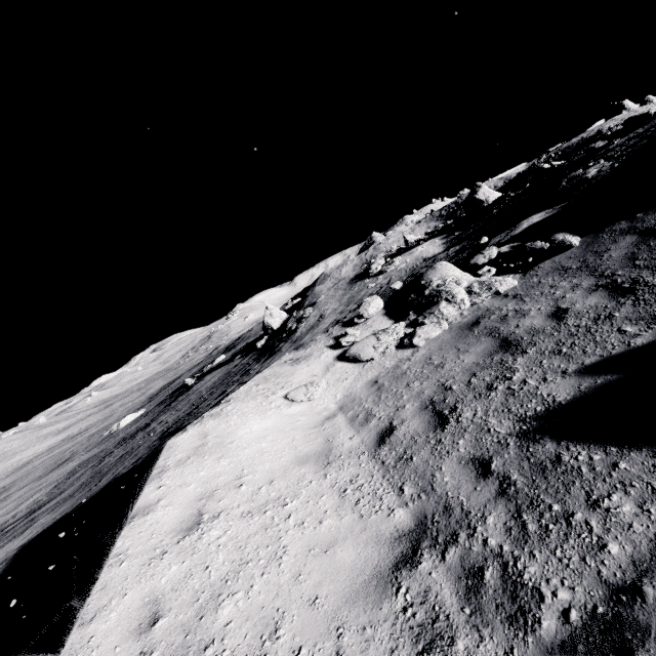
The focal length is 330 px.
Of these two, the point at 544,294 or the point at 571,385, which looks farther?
the point at 544,294

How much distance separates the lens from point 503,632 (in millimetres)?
2623

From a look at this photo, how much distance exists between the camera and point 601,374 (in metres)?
4.46

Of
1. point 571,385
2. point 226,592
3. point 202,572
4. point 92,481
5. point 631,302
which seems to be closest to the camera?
point 226,592

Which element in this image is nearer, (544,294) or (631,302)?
(631,302)

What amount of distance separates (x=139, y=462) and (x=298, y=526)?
84.5ft

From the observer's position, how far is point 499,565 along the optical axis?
3.07 m

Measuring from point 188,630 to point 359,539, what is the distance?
198cm

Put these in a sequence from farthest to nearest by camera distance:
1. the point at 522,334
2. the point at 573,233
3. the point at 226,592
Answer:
1. the point at 573,233
2. the point at 522,334
3. the point at 226,592

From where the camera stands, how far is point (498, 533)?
3.33 metres

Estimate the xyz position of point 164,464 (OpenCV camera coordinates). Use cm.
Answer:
(-329, 275, 659)

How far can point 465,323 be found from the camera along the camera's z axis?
8398 mm

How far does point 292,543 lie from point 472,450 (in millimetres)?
2660

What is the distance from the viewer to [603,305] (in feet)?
19.2

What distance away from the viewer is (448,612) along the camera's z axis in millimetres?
2895

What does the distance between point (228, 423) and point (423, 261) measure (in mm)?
25748

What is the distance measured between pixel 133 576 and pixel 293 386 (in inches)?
217

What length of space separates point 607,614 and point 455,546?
128 centimetres

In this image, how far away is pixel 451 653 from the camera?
2.60 m

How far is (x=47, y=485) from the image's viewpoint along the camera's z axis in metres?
40.7

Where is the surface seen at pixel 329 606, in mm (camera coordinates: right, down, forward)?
(15, 2736, 3225)

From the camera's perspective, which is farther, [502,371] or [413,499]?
[502,371]

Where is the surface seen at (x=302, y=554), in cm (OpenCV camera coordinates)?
(-30, 271, 393)
